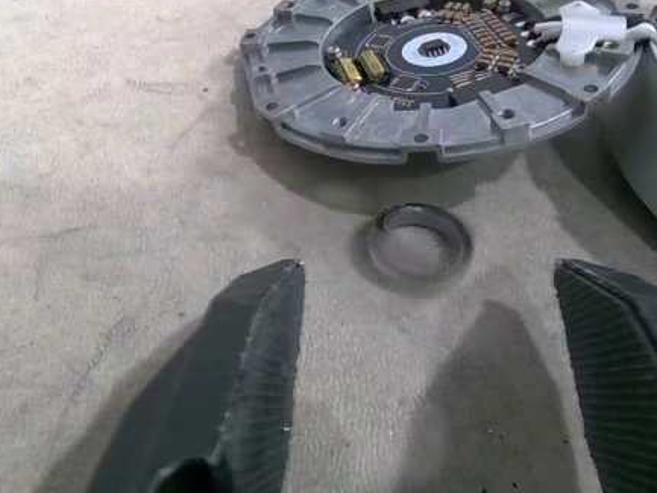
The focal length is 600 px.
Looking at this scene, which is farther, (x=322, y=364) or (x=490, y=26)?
(x=490, y=26)

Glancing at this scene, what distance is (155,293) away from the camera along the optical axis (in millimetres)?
108

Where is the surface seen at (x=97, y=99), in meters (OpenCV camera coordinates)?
(-0.053, -0.034, 0.141)

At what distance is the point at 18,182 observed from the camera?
12.4cm

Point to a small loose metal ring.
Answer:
(416,243)

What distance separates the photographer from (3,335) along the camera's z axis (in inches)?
4.02

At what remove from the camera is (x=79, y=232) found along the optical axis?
0.383 feet

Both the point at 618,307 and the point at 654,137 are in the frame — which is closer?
the point at 618,307

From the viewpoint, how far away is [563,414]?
0.095 metres

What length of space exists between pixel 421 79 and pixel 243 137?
0.136ft

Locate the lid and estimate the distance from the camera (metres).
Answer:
[439,50], 0.137 metres

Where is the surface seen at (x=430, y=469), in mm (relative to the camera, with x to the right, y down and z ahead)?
(15, 33, 89)

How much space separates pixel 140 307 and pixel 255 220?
2.7cm

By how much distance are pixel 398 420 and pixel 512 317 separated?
29 mm

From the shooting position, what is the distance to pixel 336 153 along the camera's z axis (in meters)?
0.116

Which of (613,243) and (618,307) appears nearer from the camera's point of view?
(618,307)

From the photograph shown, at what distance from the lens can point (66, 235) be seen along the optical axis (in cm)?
11.6

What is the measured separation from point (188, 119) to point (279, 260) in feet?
0.151

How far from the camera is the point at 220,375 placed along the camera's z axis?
77 mm
